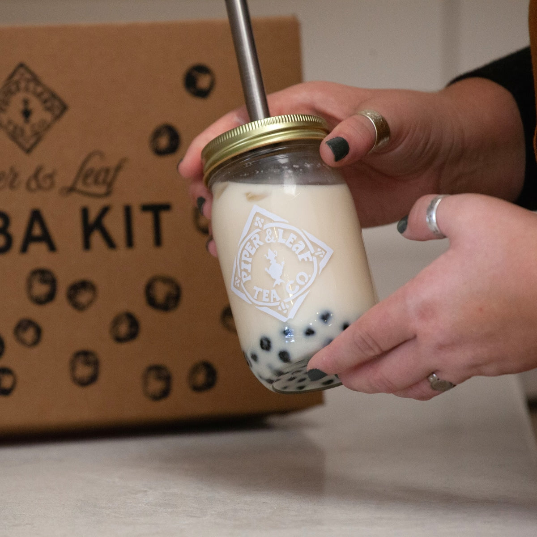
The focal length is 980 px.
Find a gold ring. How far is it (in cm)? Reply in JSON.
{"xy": [378, 128], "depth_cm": 57.2}
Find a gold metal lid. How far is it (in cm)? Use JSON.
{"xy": [260, 137], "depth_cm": 50.9}
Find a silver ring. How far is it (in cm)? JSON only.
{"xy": [432, 216], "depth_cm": 50.0}
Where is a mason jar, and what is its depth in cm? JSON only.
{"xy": [285, 246], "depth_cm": 49.8}
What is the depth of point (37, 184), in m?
0.735
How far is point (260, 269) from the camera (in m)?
0.502
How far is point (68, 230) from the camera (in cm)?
73.9
